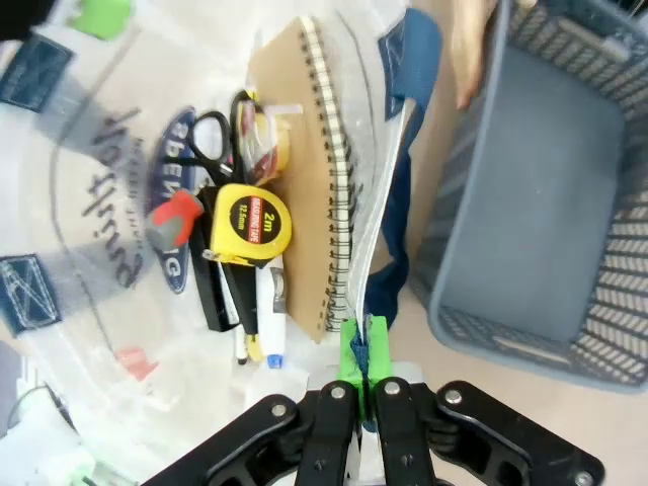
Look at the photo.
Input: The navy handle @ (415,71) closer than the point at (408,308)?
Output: Yes.
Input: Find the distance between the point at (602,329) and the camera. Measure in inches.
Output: The camera is 13.2 inches from the point at (602,329).
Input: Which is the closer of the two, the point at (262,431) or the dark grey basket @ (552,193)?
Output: Pretty sure it's the point at (262,431).
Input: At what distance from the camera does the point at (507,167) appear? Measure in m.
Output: About 0.361 meters.
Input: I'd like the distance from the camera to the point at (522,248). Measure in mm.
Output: 365 millimeters or so.
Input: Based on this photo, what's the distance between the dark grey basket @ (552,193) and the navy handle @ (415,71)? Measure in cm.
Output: I get 30.5 centimeters.
